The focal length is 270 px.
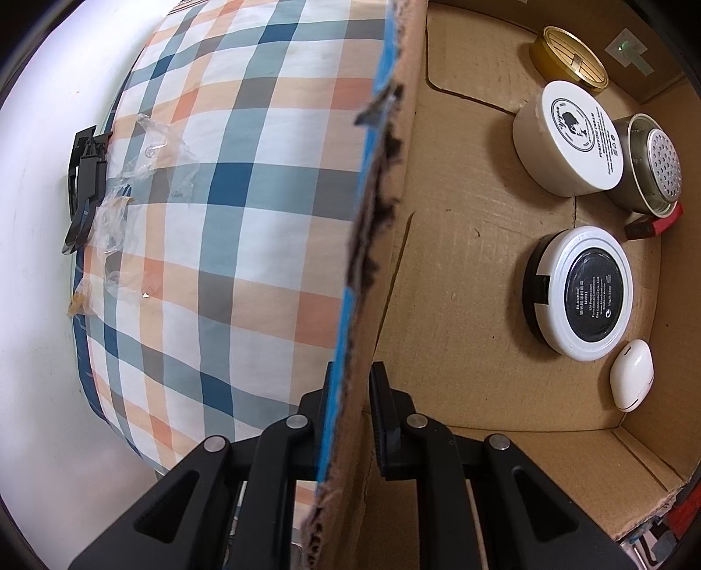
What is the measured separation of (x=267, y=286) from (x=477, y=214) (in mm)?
131

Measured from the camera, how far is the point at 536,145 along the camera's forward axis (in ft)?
0.342

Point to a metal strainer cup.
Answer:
[653,171]

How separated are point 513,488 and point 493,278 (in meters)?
0.115

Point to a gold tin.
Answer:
(570, 59)

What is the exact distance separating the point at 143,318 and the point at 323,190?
0.609 ft

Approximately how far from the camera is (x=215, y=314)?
16.8 centimetres

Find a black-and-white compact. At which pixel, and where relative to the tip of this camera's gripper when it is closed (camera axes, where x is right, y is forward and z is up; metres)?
(578, 292), offset (0.117, -0.027, 0.038)

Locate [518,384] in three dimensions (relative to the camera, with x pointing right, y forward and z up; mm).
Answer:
(103, 139, -54)

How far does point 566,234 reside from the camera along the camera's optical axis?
4.13 inches

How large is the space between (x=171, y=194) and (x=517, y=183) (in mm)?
243

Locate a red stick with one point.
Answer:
(653,226)

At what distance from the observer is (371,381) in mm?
109

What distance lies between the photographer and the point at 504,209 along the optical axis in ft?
0.438

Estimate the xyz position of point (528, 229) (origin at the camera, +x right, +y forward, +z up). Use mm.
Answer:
(106, 133, 41)

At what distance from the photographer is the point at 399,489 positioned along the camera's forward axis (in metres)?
0.094

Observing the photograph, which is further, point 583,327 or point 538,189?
point 538,189

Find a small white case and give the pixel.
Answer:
(631, 375)

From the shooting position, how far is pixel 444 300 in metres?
0.140

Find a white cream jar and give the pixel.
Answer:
[570, 136]

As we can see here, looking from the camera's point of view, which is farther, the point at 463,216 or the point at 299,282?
the point at 299,282

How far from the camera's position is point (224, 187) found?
15.6 centimetres
